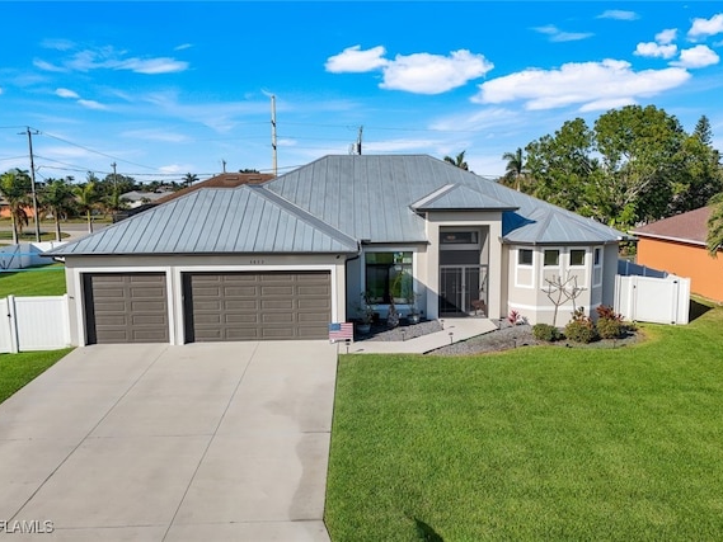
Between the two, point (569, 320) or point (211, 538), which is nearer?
point (211, 538)

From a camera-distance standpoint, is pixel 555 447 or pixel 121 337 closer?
pixel 555 447

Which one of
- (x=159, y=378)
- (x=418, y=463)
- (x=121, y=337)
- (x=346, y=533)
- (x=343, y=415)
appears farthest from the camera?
(x=121, y=337)

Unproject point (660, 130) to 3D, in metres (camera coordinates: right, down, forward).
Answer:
(19.29, -9.11, 34.02)

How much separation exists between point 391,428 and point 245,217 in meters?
9.35

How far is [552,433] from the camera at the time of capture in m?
9.66

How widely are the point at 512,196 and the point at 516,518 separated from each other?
597 inches

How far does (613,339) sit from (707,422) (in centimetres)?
571

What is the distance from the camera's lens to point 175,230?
1624cm

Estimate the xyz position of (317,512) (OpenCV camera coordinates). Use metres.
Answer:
(-0.62, 3.38, 7.48)

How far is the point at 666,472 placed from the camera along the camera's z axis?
8286mm

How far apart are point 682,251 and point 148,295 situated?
2250 cm

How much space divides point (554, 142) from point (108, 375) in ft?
110

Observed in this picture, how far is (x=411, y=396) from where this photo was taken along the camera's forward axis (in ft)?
37.6

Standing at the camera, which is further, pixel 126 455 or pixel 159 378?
pixel 159 378

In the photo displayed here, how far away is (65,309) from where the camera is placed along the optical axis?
1553cm

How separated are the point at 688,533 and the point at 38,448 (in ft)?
34.0

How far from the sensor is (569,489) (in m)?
7.84

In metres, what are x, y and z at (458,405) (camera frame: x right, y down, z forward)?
(2.00, 2.78, 10.96)

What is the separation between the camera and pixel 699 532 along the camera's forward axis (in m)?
6.88

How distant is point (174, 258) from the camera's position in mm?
15457

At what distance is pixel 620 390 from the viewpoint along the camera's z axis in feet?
38.6

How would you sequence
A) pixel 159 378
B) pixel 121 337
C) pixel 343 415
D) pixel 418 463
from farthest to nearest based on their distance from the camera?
pixel 121 337 > pixel 159 378 > pixel 343 415 > pixel 418 463
